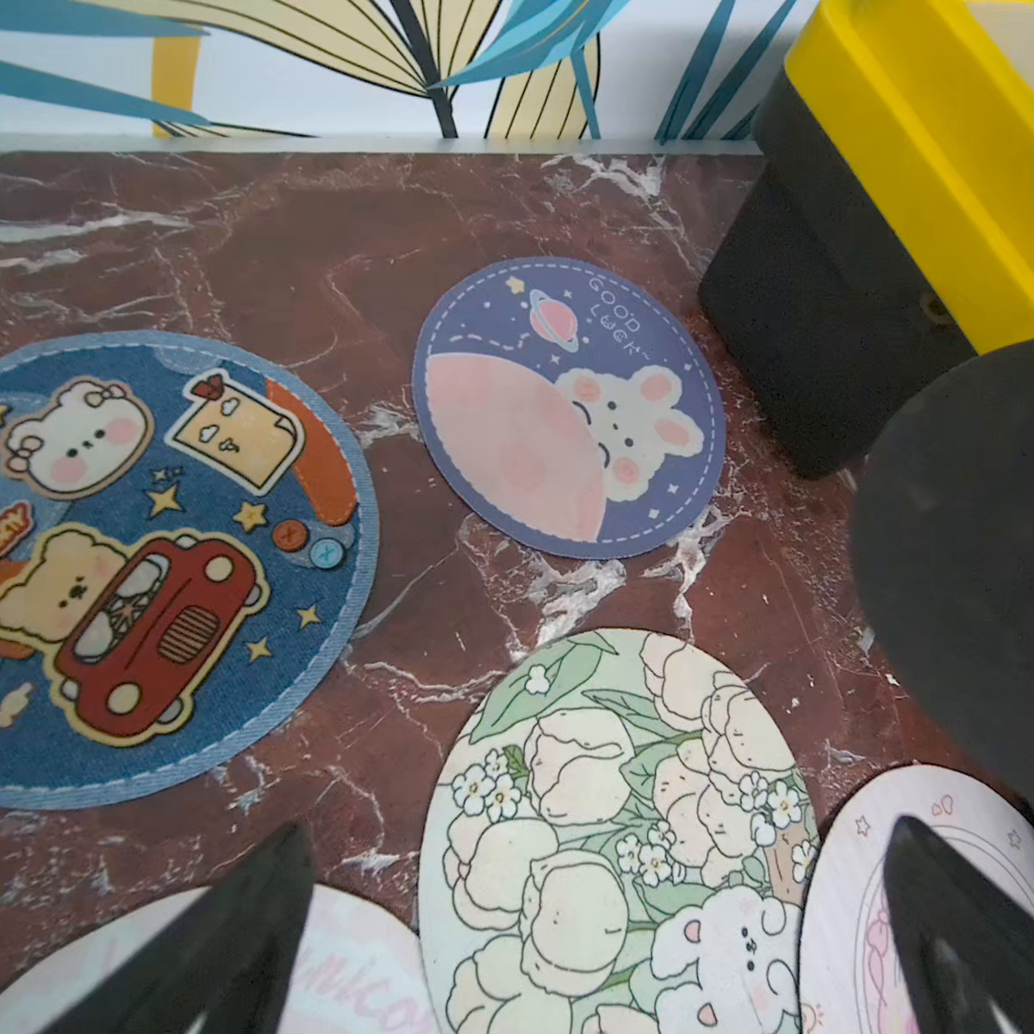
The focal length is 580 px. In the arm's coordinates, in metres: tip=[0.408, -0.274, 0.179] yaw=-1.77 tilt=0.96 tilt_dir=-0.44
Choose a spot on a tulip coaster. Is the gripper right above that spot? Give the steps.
Tulip coaster: pixel (620, 823)
Where the gripper would land: (465, 827)
Error right in the image ≈ 0.066 m
Error up in the image ≈ 0.001 m
Image right, in the arm's axes = (cos(yaw), sin(yaw)) = (cos(-1.77), sin(-1.77)) = (-0.198, -0.980)
Image up, in the arm's axes = (-sin(yaw), cos(yaw)) = (0.980, -0.198)
Move = error right × image right + error up × image up = 0.066 × (-0.198, -0.980) + 0.001 × (0.980, -0.198) = (-0.012, -0.065) m
New position = tip + move = (0.408, -0.274) + (-0.012, -0.065) = (0.396, -0.339) m
Length of the move = √((-0.012)² + (-0.065)²) = 0.066 m
Lined up (within 0.02 m)? 0.066 ≥ 0.02, so no
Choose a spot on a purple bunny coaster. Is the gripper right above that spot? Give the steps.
Purple bunny coaster: pixel (569, 406)
Where the gripper would land: (465, 827)
Error right in the image ≈ 0.037 m
Error up in the image ≈ 0.192 m
Image right, in the arm's axes = (cos(yaw), sin(yaw)) = (cos(-1.77), sin(-1.77)) = (-0.198, -0.980)
Image up, in the arm's axes = (-sin(yaw), cos(yaw)) = (0.980, -0.198)
Move = error right × image right + error up × image up = 0.037 × (-0.198, -0.980) + 0.192 × (0.980, -0.198) = (0.181, -0.074) m
New position = tip + move = (0.408, -0.274) + (0.181, -0.074) = (0.589, -0.348) m
Length of the move = √(0.181² + (-0.074)²) = 0.196 m
Lined up (within 0.02 m)? 0.196 ≥ 0.02, so no
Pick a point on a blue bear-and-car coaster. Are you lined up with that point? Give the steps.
Blue bear-and-car coaster: pixel (96, 564)
Where the gripper would land: (465, 827)
Error right in the image ≈ -0.148 m
Error up in the image ≈ 0.085 m
Image right, in the arm's axes = (cos(yaw), sin(yaw)) = (cos(-1.77), sin(-1.77)) = (-0.198, -0.980)
Image up, in the arm's axes = (-sin(yaw), cos(yaw)) = (0.980, -0.198)
Move = error right × image right + error up × image up = -0.148 × (-0.198, -0.980) + 0.085 × (0.980, -0.198) = (0.113, 0.128) m
New position = tip + move = (0.408, -0.274) + (0.113, 0.128) = (0.521, -0.146) m
Length of the move = √(0.113² + 0.128²) = 0.171 m
Lined up (within 0.02 m)? 0.171 ≥ 0.02, so no
